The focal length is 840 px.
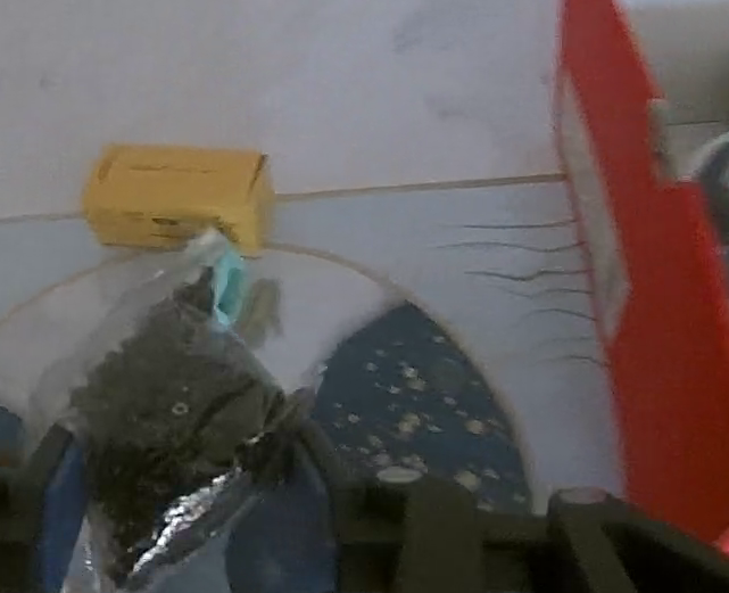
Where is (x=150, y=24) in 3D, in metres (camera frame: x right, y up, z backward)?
(-0.112, 0.146, -0.428)

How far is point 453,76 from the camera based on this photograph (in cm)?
38.7

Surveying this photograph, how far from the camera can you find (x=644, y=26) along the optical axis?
0.31 m

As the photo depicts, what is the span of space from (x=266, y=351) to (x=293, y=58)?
16.2cm

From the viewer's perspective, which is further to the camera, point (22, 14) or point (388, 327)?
point (22, 14)

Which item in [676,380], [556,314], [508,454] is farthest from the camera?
[556,314]

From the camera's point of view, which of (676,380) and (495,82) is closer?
(676,380)

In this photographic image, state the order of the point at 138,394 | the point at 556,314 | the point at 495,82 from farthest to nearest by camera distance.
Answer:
1. the point at 495,82
2. the point at 556,314
3. the point at 138,394

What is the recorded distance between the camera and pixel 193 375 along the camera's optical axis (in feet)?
0.44

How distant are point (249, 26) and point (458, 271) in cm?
18.4

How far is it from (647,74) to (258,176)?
15.9 cm

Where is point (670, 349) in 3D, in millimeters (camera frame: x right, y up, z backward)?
(86, -15, -224)

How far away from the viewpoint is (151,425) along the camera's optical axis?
0.424 feet

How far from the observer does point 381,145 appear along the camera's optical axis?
14.45 inches

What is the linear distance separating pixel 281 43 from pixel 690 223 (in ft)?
0.87

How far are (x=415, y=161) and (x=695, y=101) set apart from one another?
128 millimetres

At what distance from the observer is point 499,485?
0.28m

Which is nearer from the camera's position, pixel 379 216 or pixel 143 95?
pixel 379 216

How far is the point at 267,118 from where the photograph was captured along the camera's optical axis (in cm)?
38.2

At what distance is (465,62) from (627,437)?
7.89 inches

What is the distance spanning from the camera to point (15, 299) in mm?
338

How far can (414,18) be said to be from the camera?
1.350ft

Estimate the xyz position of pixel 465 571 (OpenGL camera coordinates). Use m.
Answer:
(0.011, -0.027, -0.079)
